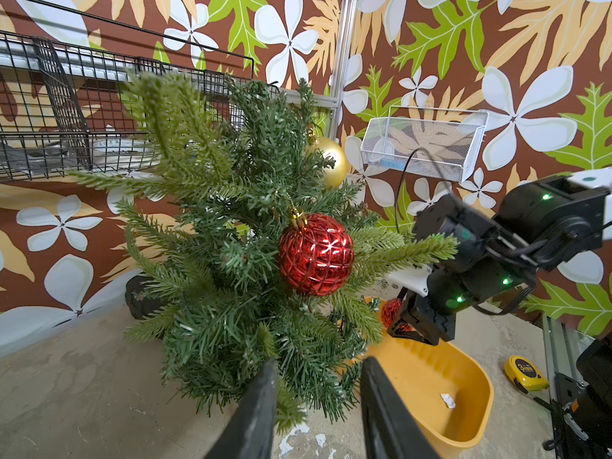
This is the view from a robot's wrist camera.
depth to the surface at x=182, y=301: 9.1 inches
the surface at x=606, y=264 depth: 20.9 inches
the surface at x=46, y=55 to the surface at x=491, y=340 straight line: 34.3 inches
